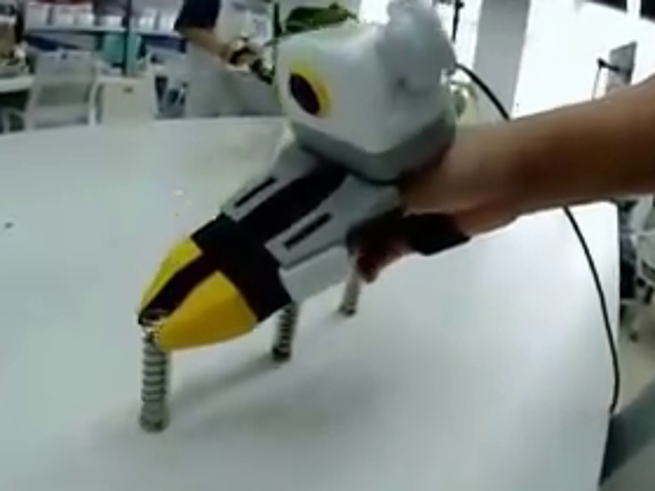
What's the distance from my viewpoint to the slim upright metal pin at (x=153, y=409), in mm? ~243 mm.
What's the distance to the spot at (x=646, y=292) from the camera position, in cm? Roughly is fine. ~322 cm.
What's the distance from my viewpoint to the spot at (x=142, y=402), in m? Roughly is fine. ~0.24 m.
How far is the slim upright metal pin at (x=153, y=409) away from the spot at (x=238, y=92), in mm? ~1533 mm.
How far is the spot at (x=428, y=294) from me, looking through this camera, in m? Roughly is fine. ~0.49 m.
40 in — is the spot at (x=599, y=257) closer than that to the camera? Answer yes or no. Yes.
